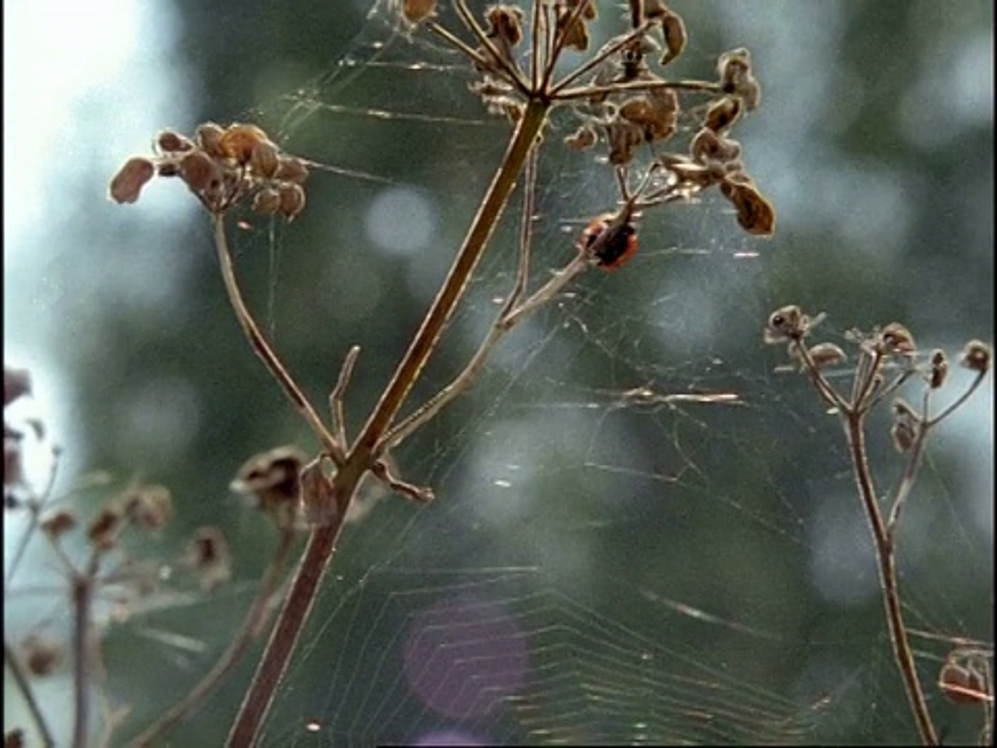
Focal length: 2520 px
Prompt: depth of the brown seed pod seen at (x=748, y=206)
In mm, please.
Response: The brown seed pod seen at (x=748, y=206) sits about 300 mm away.

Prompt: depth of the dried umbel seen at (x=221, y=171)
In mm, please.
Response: The dried umbel seen at (x=221, y=171) sits about 305 mm away.

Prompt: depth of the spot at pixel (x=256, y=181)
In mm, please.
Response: The spot at pixel (x=256, y=181) sits about 310 mm away.

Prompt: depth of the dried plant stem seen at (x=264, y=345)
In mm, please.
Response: The dried plant stem seen at (x=264, y=345) sits about 299 mm away.

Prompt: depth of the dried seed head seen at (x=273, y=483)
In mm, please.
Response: The dried seed head seen at (x=273, y=483) sits about 328 mm away.

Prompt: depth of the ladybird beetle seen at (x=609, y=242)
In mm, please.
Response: The ladybird beetle seen at (x=609, y=242) sits about 313 mm away.

